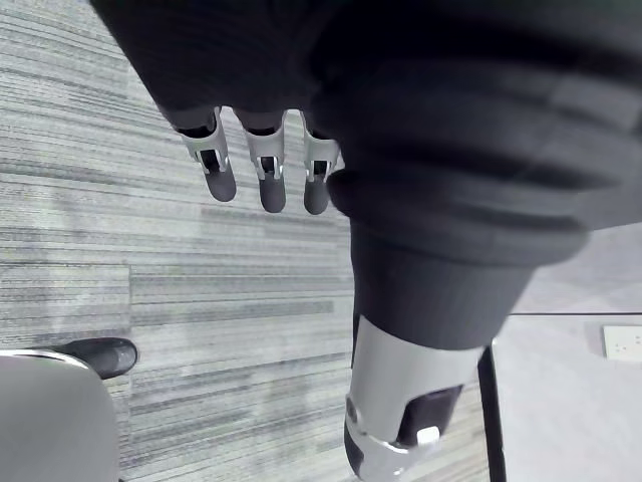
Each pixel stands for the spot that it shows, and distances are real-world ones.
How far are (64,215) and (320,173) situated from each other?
0.555 metres

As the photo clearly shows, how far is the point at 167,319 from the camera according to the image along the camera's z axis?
59.7 cm

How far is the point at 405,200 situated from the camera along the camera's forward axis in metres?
0.055

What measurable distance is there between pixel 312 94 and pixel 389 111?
0.019 meters

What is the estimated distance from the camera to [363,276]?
2.52 inches

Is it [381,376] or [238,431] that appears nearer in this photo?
[381,376]

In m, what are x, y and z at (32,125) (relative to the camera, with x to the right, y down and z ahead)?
(-0.472, -0.198, 0.479)

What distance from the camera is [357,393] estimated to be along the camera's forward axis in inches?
2.96

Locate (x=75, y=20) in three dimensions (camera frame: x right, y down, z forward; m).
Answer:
(-0.444, -0.401, 0.524)

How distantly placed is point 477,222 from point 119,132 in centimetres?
65.8

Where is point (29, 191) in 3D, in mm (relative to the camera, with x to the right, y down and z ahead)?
(-472, -91, 475)

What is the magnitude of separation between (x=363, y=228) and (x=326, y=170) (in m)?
0.097

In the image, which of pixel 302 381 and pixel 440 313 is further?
pixel 302 381

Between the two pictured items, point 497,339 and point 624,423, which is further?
point 497,339

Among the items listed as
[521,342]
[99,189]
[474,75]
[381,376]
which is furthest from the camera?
[521,342]

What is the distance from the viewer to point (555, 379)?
869 mm

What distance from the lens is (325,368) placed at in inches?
29.76

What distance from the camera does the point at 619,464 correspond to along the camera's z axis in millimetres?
736

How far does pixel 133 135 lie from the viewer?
54.8 cm

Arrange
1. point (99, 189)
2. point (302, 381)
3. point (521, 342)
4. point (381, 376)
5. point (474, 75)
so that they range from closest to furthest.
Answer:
point (474, 75) < point (381, 376) < point (99, 189) < point (302, 381) < point (521, 342)

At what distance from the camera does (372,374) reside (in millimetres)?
70

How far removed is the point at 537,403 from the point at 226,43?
1.172m

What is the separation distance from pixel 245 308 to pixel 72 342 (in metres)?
0.295
